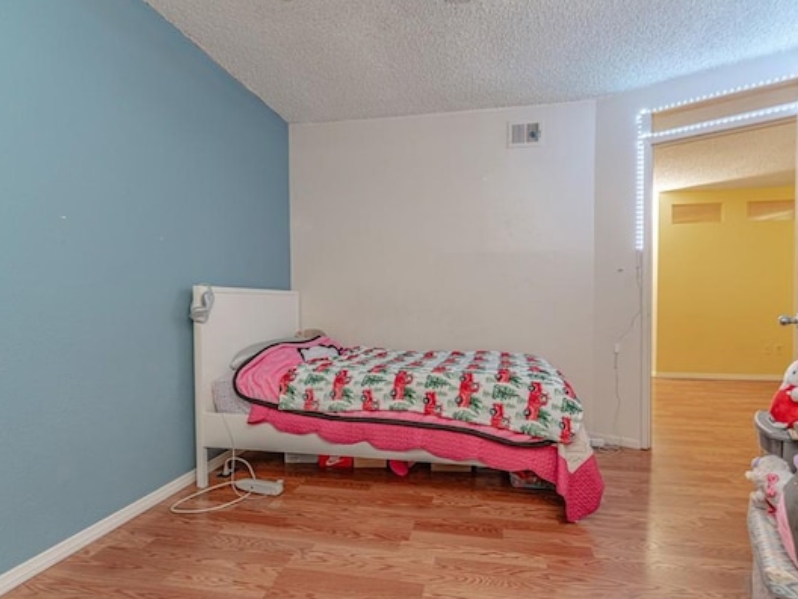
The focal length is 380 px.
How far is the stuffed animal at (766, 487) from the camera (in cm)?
109.7
